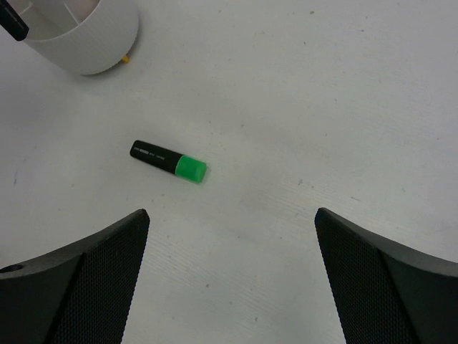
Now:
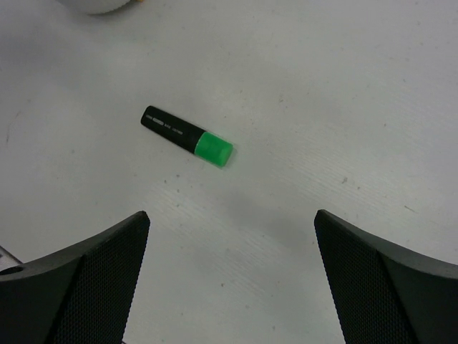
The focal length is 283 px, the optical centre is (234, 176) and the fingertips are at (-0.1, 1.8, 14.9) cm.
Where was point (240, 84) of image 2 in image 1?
[209, 116]
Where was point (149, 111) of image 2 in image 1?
[137, 144]
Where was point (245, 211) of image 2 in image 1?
[222, 218]
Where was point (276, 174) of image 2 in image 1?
[244, 184]
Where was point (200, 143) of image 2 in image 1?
[179, 164]
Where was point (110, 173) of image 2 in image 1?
[105, 199]
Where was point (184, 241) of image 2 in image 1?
[172, 251]
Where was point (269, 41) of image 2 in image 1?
[229, 82]
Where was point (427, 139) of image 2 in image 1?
[360, 142]
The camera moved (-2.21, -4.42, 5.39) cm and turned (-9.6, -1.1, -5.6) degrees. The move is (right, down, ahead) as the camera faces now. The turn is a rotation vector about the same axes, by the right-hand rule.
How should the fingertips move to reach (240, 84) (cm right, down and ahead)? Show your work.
Match in image 1: (209, 116)
Lens distortion: small
Corrected for the turn = (209, 116) rotated by (9.6, 1.1, 5.6) degrees = (222, 62)
Parallax in y = 62 − 84 = -22 px
Pixels from centre = 62 − 176 = -114 px
Depth = (focal length × move down − pixels from centre × move ahead) / parallax = (283 × (-4.42) − (-114) × 5.39) / (-22) = (-1250.86 − (-614.46)) / (-22) = -636.4 / (-22) = 28.9 cm
Right of the camera = (x − centre x) × depth / focal length = (240 − 234) × 28.9 / 283 = 0.6 cm
Down from the camera = (y − centre y) × depth / focal length = (84 − 176) × 28.9 / 283 = -9.4 cm
From the fingertips = (right, down, depth) − fingertips = (0.6, -9.4, 28.9) − (-0.1, 1.8, 14.9) = (0.7, -11.2, 14.0) cm
Between the fingers? no
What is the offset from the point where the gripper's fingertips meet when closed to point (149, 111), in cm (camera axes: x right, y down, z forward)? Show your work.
Match in image 1: (137, 144)
Lens distortion: small
Corrected for the turn = (137, 144) rotated by (9.6, 1.1, 5.6) degrees = (146, 86)
Parallax in y = 86 − 111 = -25 px
Pixels from centre = 86 − 176 = -90 px
Depth = (focal length × move down − pixels from centre × move ahead) / parallax = (283 × (-4.42) − (-90) × 5.39) / (-25) = (-1250.86 − (-485.1)) / (-25) = -765.76 / (-25) = 30.6 cm
Right of the camera = (x − centre x) × depth / focal length = (149 − 234) × 30.6 / 283 = -9.2 cm
Down from the camera = (y − centre y) × depth / focal length = (111 − 176) × 30.6 / 283 = -7.0 cm
From the fingertips = (right, down, depth) − fingertips = (-9.2, -7.0, 30.6) − (-0.1, 1.8, 14.9) = (-9.1, -8.8, 15.7) cm
Between the fingers? no
